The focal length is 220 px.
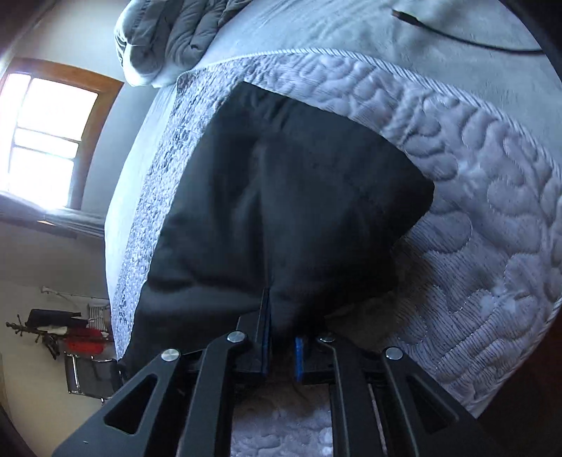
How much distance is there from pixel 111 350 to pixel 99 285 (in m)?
0.901

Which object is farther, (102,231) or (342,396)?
(102,231)

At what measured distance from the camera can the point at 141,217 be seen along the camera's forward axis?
552 millimetres

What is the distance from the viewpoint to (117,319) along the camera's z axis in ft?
2.299

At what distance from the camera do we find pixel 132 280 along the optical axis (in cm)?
52.1

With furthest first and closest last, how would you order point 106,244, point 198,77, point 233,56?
point 106,244, point 198,77, point 233,56

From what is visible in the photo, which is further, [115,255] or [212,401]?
[115,255]

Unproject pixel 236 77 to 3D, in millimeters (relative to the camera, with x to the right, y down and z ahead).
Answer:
(-69, -254, 264)

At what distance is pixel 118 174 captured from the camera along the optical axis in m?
1.538

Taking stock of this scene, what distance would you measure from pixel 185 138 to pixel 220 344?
1.377ft

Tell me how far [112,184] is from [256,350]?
2.266 metres

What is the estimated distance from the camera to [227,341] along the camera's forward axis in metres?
0.071

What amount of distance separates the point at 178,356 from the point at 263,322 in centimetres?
3.8

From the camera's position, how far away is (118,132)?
1.319 meters

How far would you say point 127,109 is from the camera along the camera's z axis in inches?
48.94

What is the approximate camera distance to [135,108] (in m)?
1.276

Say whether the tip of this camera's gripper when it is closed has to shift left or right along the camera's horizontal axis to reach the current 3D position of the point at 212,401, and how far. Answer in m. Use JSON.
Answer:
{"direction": "left", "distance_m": 0.019}

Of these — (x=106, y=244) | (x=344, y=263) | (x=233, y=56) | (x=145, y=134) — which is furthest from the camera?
(x=106, y=244)

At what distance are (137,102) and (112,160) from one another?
57.6 centimetres

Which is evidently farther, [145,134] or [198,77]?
[145,134]

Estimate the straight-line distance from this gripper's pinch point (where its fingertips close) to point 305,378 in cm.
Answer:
6.8

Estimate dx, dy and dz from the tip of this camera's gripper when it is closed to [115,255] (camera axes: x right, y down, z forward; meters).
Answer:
(-0.871, 0.049, 0.754)

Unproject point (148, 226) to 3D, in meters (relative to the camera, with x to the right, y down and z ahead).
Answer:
(-0.325, -0.031, 0.455)

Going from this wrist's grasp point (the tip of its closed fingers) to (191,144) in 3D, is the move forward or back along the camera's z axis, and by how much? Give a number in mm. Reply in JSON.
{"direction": "forward", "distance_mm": 201}

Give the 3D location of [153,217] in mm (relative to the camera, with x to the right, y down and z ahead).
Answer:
(-288, -50, 425)

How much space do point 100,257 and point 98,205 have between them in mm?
713

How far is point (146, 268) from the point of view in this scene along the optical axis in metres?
0.411
